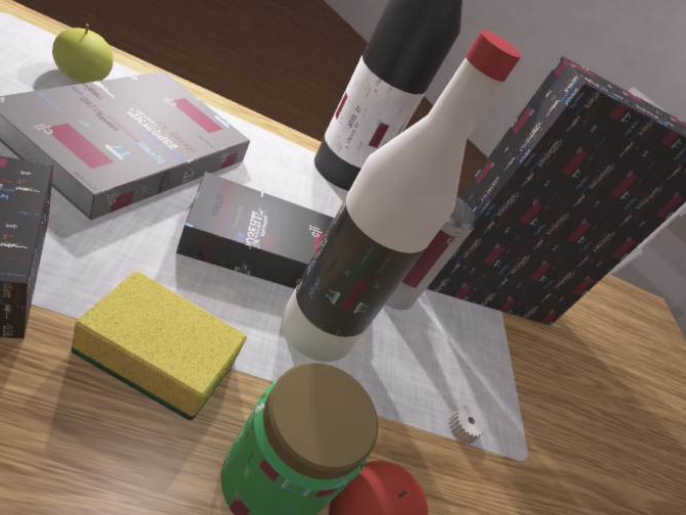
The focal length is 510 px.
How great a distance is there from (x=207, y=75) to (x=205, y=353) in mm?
2107

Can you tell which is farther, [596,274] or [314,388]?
[596,274]

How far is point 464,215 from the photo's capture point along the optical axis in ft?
1.625

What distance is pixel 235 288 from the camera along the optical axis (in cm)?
49.2

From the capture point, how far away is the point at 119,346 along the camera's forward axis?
14.38 inches

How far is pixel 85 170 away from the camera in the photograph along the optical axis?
18.70 inches

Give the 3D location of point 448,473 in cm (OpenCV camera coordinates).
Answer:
(9.3, 19.0, 44.6)

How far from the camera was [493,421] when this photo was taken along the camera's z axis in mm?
509

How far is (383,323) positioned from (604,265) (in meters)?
0.279

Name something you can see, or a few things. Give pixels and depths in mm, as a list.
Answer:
- jar [300, 443]: 295 mm
- book [116, 138]: 522 mm
- box [251, 231]: 499 mm

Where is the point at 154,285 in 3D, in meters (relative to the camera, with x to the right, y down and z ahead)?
(-0.146, 0.022, 0.411)

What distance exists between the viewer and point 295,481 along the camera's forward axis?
0.299 m

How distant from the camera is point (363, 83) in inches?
23.70

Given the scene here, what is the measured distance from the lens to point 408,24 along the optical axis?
0.545 m

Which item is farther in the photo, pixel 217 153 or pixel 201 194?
pixel 217 153

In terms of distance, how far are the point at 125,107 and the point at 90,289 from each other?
0.746ft

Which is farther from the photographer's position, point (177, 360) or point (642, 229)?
point (642, 229)

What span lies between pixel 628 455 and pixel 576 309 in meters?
0.225
